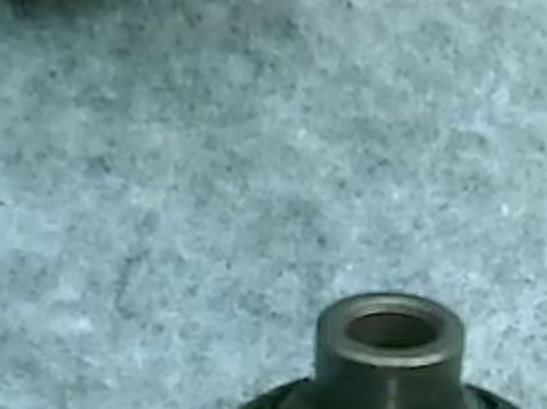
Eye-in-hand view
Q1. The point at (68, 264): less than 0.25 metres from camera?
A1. yes

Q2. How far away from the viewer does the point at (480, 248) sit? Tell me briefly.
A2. In this image, the depth of the point at (480, 248) is roughly 0.148 metres.

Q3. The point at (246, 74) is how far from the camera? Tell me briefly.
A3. The point at (246, 74) sits 0.155 metres from the camera.

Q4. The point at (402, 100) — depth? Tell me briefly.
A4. The range from the camera to the point at (402, 100) is 0.151 metres.

